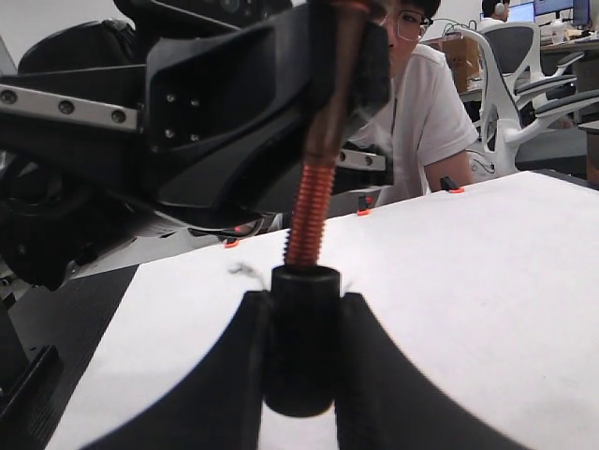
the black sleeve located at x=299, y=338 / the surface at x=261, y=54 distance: 68 mm.
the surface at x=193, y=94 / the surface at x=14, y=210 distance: 122 mm.
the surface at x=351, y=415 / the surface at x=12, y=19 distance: 3379 mm.
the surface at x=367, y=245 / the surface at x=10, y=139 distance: 451 mm.
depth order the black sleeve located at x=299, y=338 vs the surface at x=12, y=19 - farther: The surface at x=12, y=19.
